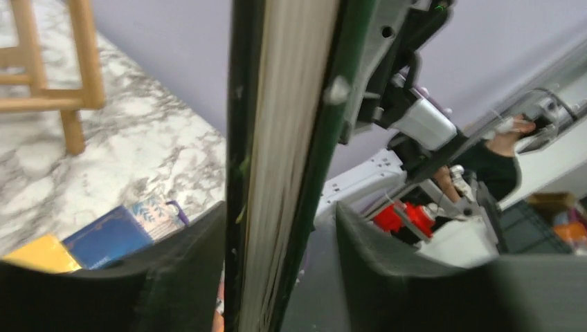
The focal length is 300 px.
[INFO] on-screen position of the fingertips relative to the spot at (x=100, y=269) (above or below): above
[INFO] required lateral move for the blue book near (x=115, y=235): left
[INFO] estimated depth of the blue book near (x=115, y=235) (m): 0.358
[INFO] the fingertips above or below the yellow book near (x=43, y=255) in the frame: above
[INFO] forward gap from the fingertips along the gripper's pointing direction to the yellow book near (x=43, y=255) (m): 0.049
